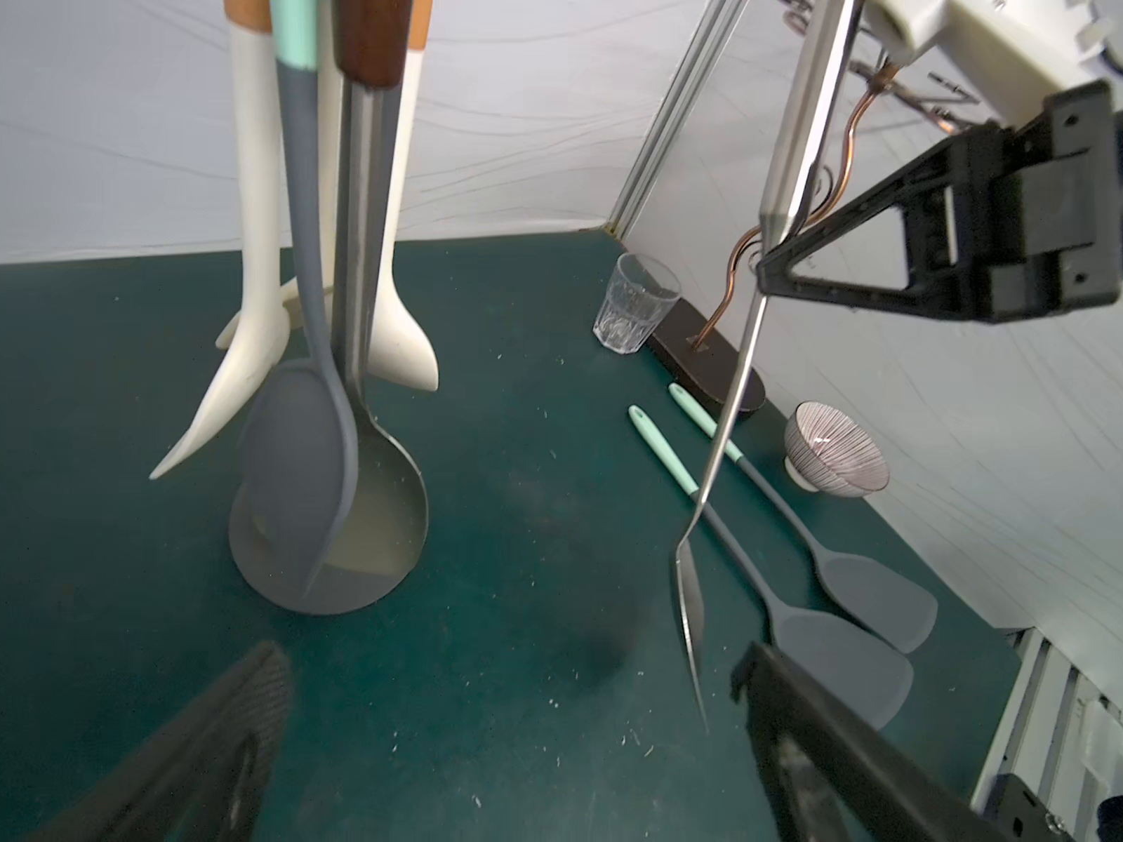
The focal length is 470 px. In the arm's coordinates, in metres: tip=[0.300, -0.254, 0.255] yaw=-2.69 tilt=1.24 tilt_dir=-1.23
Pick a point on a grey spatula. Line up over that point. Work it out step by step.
Grey spatula: at (839, 653)
Where the gripper would land: (386, 802)
Gap right in the picture: about 0.345 m
Gap up in the picture: about 0.095 m
Picture right, in the arm's axes = (cos(yaw), sin(yaw)) = (cos(-2.69), sin(-2.69)) = (-0.900, -0.436)
Picture up, in the arm's axes = (-sin(yaw), cos(yaw)) = (0.436, -0.900)
Move = gap right * picture right + gap up * picture up = 0.345 * (-0.900, -0.436) + 0.095 * (0.436, -0.900) = (-0.269, -0.236) m
Goal = tip + move = (0.300, -0.254) + (-0.269, -0.236) = (0.031, -0.490) m
Distance to move = sqrt((-0.269)^2 + (-0.236)^2) = 0.358 m
Already lined up (within 0.02 m)? 0.358 >= 0.02, so no
